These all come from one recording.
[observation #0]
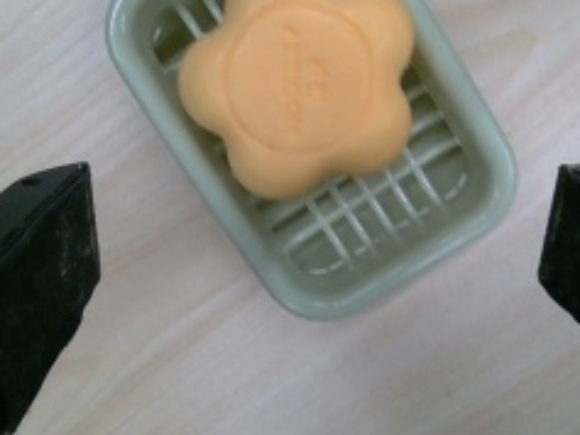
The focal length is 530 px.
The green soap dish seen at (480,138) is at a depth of 6 inches.
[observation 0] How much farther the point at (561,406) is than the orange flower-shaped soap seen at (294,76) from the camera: 3 inches.
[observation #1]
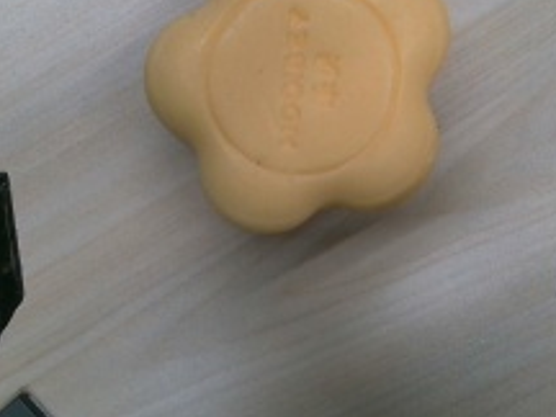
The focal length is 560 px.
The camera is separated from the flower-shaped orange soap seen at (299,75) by 4 inches.
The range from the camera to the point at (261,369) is 6 inches.
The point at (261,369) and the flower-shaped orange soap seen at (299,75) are 3 inches apart.
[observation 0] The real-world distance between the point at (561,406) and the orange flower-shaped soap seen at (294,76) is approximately 6 inches.
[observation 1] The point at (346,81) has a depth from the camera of 4 inches.
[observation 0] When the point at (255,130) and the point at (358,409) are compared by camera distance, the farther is the point at (358,409).
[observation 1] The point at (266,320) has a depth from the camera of 6 inches.
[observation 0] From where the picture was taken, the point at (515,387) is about 8 inches away.
